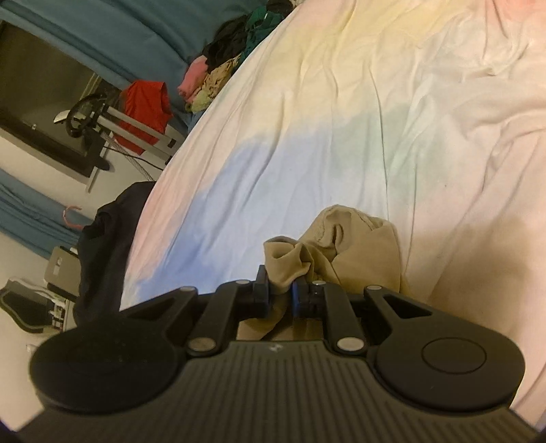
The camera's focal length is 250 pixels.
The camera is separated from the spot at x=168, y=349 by 0.053 metres.
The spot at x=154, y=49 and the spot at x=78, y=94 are 0.660 metres apart.
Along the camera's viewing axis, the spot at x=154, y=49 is 0.932 metres out.
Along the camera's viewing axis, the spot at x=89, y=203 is 1.449 metres out.
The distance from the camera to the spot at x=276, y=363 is 0.053 metres.
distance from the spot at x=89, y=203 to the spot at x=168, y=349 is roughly 1.921 metres
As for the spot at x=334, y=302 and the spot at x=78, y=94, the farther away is the spot at x=78, y=94.
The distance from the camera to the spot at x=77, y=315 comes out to 0.423 metres.
